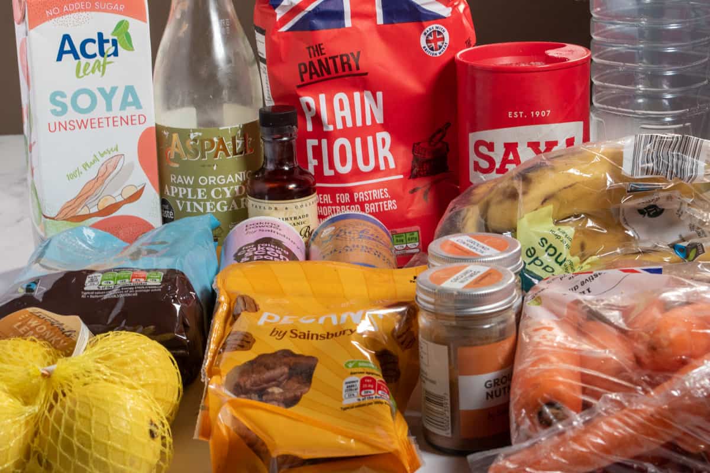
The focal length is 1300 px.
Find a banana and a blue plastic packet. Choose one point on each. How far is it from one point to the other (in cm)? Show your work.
Banana: at (554, 189), depth ≈ 82.5 cm
Blue plastic packet: at (139, 253), depth ≈ 85.9 cm
Difference across the image ≈ 27.2 cm
Depth difference = 85.9 − 82.5 = 3.4 cm
Distance = √(difference across the image² + depth difference²) = √(27.2² + 3.4²) = 27.4 cm
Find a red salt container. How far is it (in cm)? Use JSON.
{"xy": [518, 104], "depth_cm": 88.5}
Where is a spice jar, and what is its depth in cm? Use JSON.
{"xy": [466, 354], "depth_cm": 71.0}
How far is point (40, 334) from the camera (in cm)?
77.0
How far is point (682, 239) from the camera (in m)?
0.810
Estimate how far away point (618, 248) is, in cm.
82.3
